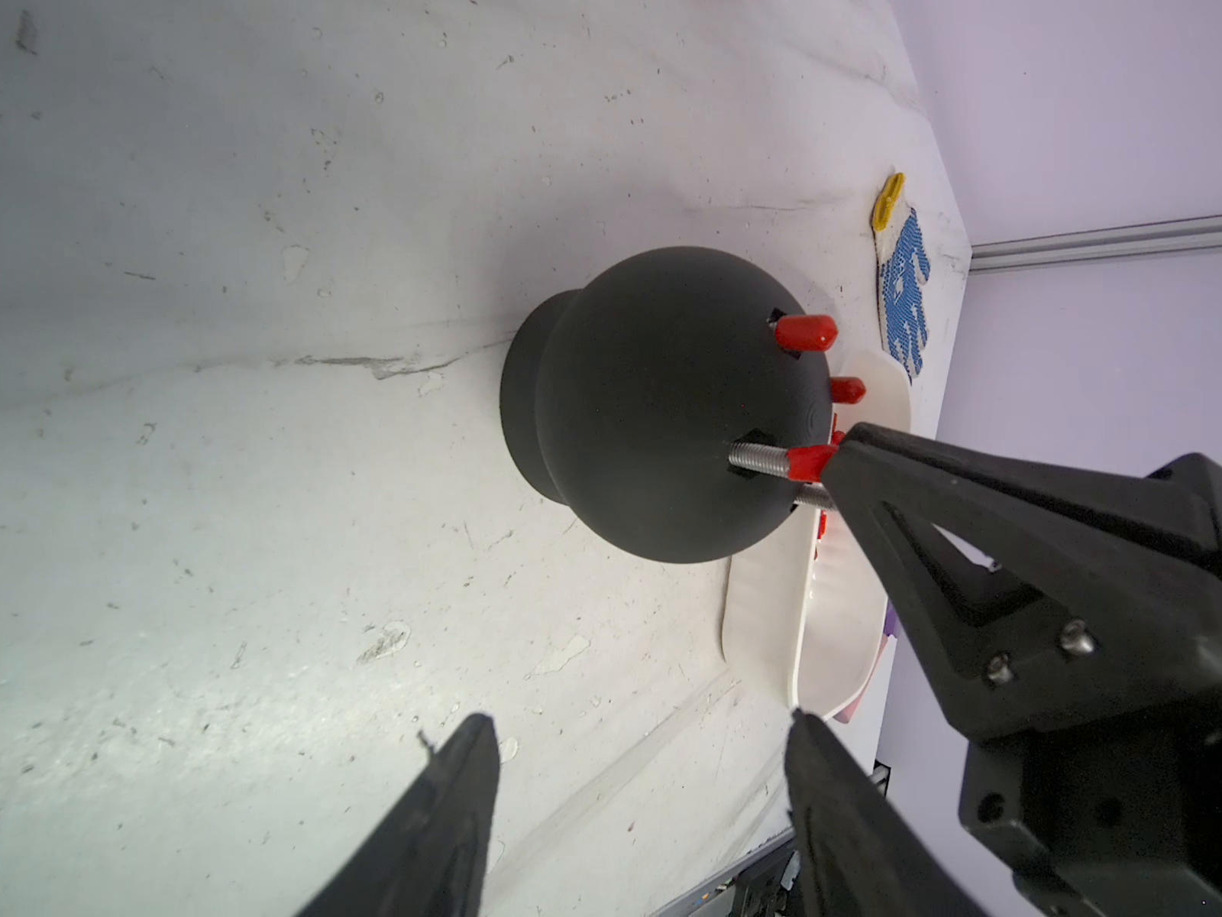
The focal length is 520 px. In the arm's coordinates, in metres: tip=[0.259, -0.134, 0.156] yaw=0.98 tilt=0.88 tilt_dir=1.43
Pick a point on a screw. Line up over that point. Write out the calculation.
Screw: pixel (759, 459)
Going straight down, the gripper lands at: (367, 566)
Offset right in the picture ≈ 0.071 m
Offset up in the picture ≈ 0.040 m
Picture right, in the arm's axes = (cos(yaw), sin(yaw)) = (cos(0.98), sin(0.98)) = (0.557, 0.830)
Picture up, in the arm's axes = (-sin(yaw), cos(yaw)) = (-0.830, 0.557)
Move = offset right × picture right + offset up × picture up = 0.071 × (0.557, 0.830) + 0.040 × (-0.830, 0.557) = (0.006, 0.081) m
Goal = tip + move = (0.259, -0.134) + (0.006, 0.081) = (0.265, -0.053) m
Length of the move = √(0.006² + 0.081²) = 0.081 m
Lined up before the move (within 0.02 m)? 0.081 ≥ 0.02, so no
